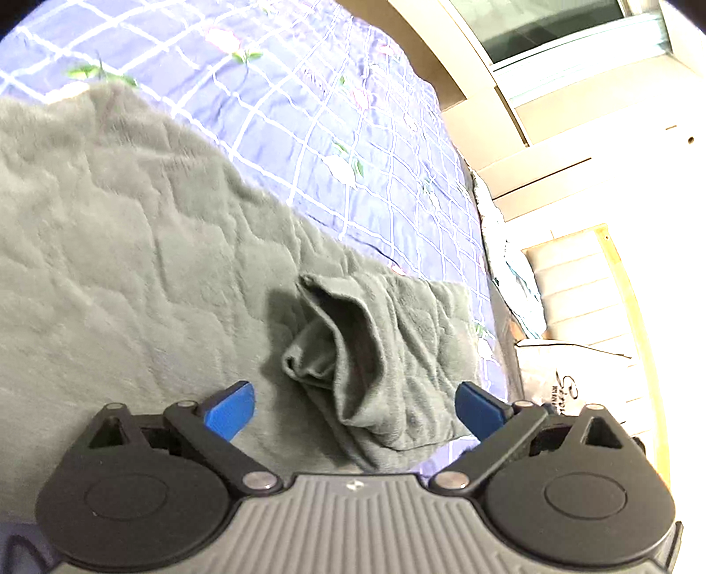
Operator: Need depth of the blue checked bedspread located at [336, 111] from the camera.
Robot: 40.1 cm
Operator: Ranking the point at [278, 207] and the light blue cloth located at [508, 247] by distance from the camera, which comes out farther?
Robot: the light blue cloth located at [508, 247]
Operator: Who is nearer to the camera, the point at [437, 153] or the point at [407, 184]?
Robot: the point at [407, 184]
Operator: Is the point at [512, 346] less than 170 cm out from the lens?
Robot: yes
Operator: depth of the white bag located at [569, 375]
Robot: 72.0 cm
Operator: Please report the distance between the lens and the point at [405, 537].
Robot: 4.5 cm
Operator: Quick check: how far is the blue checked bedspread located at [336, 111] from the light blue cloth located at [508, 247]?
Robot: 89.9 cm
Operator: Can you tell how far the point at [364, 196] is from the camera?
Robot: 36.2 cm
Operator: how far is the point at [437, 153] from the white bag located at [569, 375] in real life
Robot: 65.7 cm
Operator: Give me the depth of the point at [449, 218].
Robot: 59.5 cm
